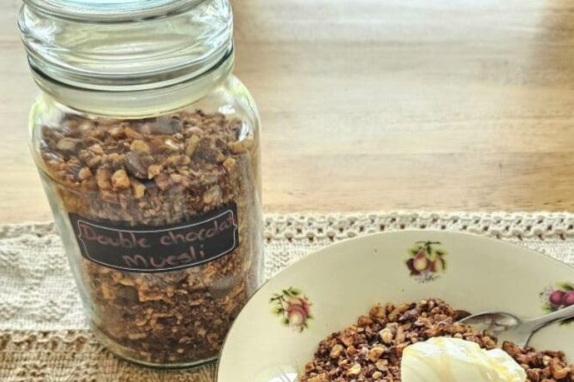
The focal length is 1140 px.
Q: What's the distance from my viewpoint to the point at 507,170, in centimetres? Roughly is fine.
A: 69 cm
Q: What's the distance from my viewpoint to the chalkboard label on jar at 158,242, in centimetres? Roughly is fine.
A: 50 cm
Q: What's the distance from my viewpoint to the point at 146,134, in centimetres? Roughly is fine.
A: 50 cm
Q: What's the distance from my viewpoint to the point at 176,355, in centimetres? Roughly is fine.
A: 56 cm
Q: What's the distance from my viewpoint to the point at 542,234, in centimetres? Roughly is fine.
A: 64 cm
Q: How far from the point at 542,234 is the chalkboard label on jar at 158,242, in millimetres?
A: 241 mm
